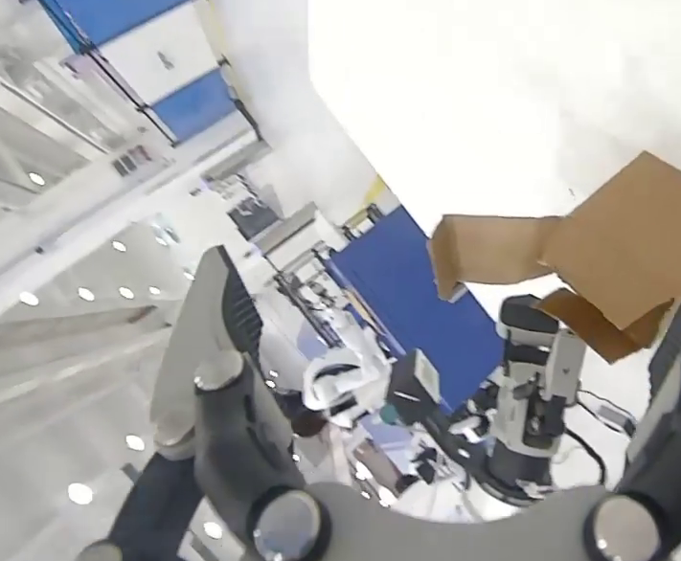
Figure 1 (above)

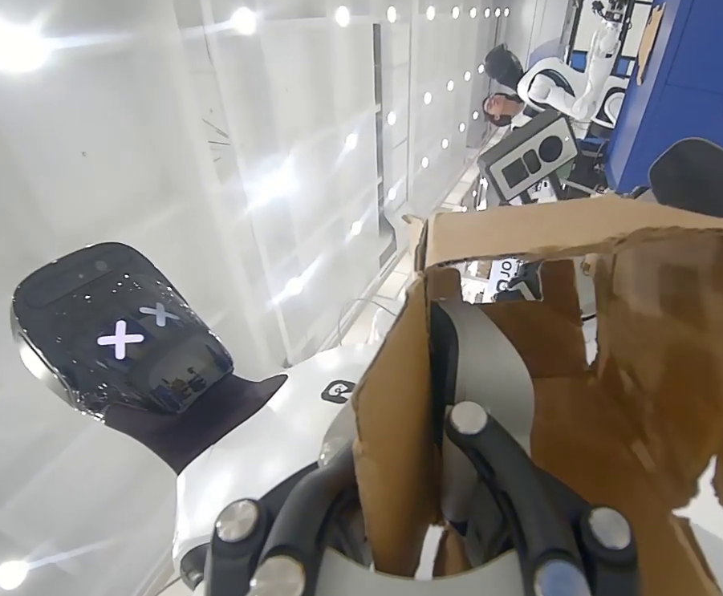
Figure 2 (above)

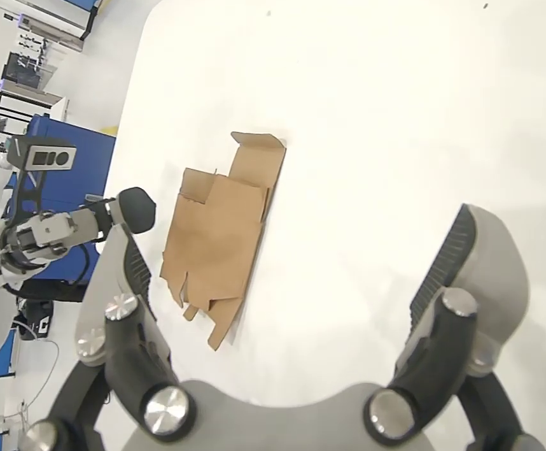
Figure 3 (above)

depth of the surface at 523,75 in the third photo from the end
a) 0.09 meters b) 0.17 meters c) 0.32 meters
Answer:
c
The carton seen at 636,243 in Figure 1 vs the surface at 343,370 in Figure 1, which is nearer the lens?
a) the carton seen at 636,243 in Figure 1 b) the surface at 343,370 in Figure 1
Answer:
a
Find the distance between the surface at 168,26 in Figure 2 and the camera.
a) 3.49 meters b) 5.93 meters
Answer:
a
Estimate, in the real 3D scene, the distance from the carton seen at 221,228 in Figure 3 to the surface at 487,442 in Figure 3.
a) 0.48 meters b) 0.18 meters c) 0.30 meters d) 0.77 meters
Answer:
c
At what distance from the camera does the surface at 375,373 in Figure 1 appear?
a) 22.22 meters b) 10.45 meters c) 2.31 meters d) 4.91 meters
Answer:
c
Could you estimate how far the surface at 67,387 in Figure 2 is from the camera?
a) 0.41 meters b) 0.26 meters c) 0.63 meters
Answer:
a
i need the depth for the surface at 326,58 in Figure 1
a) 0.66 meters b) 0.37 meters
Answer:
a
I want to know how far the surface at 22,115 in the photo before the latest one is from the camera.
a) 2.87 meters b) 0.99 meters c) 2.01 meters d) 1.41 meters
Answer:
a
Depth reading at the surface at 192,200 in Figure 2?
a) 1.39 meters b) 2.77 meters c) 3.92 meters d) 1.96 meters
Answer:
c
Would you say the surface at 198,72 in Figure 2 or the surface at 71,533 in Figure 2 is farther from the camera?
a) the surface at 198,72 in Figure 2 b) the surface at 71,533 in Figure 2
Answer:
a
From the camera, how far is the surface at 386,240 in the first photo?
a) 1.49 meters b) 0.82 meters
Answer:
a
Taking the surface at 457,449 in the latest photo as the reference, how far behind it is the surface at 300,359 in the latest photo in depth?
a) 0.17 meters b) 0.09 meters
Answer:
b
